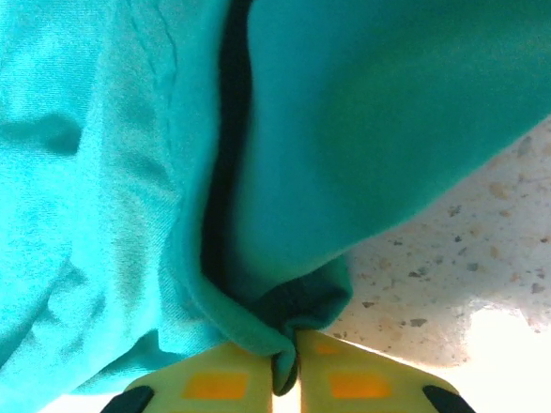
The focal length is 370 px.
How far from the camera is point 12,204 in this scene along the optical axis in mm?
125

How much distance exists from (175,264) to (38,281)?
0.077 m

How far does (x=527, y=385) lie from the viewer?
7.8cm

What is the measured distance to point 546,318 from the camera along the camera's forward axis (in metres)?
0.072

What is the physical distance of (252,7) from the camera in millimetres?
69

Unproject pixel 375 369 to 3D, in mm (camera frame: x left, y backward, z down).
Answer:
(-19, -69, 31)

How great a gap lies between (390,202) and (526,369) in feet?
0.155

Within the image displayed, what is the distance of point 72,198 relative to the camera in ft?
0.373

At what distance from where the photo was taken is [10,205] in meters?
0.125

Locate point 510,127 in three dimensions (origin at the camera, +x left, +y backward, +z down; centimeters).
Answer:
(-4.1, -6.3, -1.4)

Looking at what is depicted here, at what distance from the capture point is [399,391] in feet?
0.200

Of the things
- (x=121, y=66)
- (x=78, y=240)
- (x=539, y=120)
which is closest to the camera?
(x=539, y=120)

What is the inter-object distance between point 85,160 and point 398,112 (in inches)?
3.21

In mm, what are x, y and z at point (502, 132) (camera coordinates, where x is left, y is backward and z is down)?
(-40, -64, -13)

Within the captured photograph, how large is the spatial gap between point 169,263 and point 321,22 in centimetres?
6.9

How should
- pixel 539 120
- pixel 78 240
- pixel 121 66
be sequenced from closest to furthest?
pixel 539 120 < pixel 121 66 < pixel 78 240

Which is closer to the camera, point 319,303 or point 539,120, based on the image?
point 539,120

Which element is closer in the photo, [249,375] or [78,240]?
[249,375]

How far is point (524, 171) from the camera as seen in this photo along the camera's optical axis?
0.065 meters

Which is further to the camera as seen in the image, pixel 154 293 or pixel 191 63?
pixel 154 293

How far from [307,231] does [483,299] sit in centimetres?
4.0

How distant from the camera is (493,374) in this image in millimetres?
81

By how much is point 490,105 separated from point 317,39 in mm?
32
